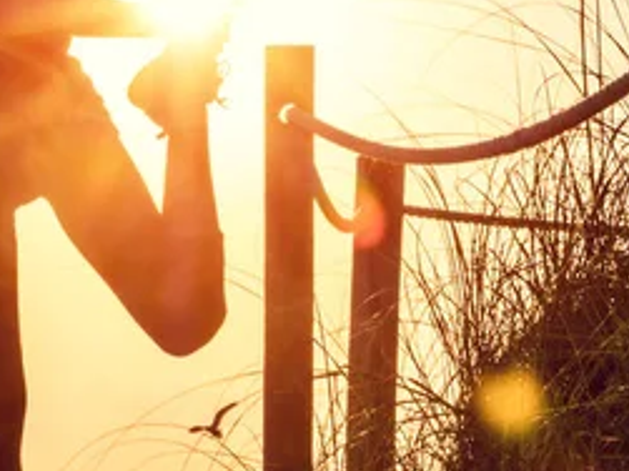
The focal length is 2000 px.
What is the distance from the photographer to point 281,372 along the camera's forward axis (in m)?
4.80

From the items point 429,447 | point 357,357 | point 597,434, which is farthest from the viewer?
point 357,357

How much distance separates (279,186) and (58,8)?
69 centimetres

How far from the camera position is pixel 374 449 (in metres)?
4.55

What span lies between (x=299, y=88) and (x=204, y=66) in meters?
0.32

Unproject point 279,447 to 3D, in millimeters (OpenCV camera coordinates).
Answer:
(-83, 501, 4755)

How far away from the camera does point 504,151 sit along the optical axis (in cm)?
408

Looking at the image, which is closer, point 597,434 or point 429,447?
point 597,434

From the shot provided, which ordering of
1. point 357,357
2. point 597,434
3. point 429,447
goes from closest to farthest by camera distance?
point 597,434
point 429,447
point 357,357

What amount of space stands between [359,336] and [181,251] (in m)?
0.85

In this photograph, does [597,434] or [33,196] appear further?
[33,196]

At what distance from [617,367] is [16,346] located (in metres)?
1.57

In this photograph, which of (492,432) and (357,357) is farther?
(357,357)

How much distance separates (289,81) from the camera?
4949 millimetres

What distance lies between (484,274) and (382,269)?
1032mm

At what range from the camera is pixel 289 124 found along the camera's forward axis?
16.1ft

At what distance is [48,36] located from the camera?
477 centimetres

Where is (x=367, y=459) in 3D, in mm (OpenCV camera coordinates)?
(119, 509, 4569)

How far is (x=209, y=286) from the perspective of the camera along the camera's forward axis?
4757 millimetres

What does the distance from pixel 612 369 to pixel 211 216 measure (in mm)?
1097

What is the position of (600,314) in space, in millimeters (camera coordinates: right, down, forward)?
(604, 167, 4244)

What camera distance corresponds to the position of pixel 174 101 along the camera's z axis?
4.76m

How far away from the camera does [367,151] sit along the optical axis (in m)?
4.75
